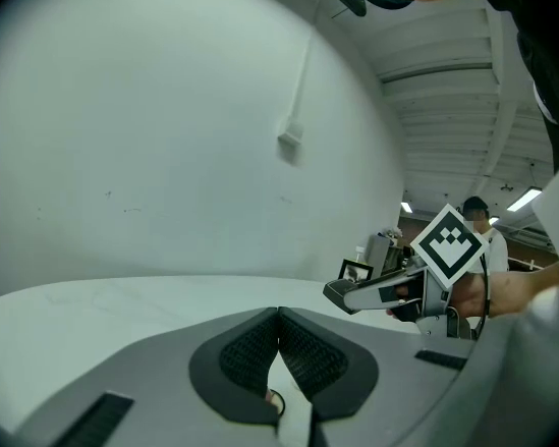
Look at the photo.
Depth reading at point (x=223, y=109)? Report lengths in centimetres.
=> About 43.2cm.
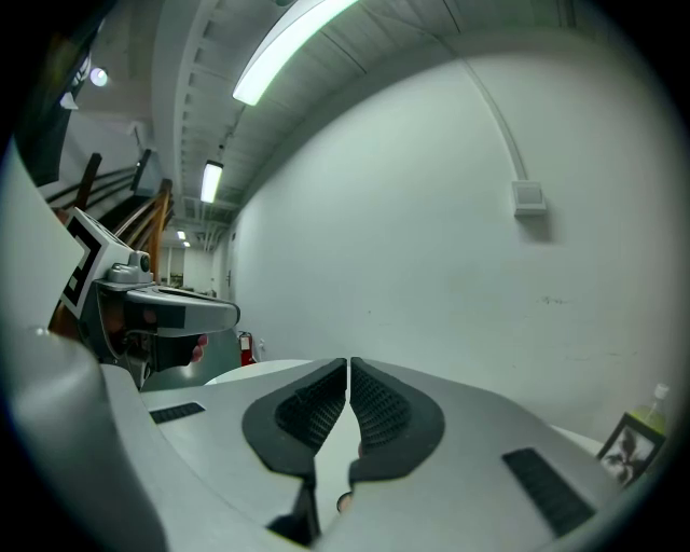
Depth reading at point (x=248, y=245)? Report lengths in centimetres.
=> About 189.1cm.
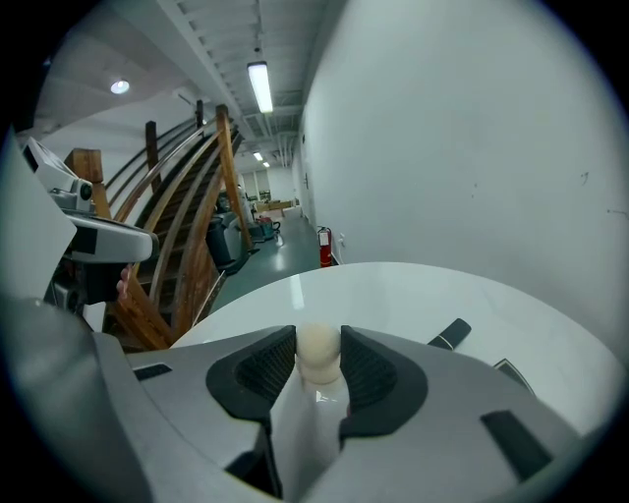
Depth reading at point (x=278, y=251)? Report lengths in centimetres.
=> About 237.4cm.
